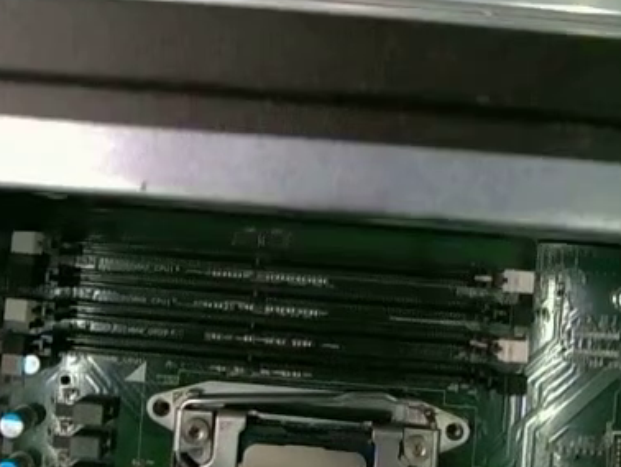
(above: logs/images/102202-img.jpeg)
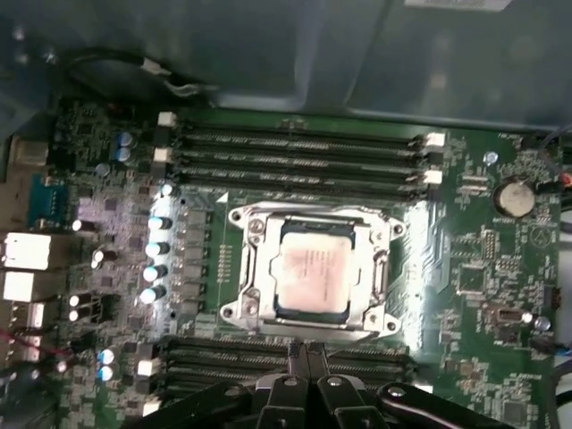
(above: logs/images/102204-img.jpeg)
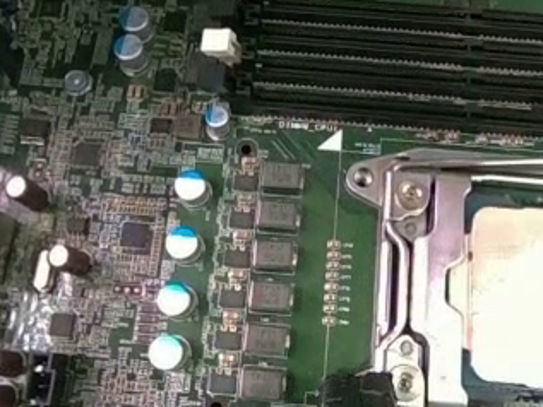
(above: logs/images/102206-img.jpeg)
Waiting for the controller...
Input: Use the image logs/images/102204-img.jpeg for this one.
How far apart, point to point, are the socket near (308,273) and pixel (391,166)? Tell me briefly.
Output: About 8 cm.
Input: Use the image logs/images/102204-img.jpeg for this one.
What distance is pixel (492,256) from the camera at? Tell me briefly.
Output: Close to 21 cm.
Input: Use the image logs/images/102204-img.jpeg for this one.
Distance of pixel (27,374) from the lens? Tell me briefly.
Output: Roughly 20 cm from the viewpoint.
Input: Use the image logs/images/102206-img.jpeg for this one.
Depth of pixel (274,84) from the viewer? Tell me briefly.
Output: I'd estimate 19 cm.
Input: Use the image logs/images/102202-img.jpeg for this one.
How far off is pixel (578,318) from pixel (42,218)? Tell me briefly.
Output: Approximately 18 cm.
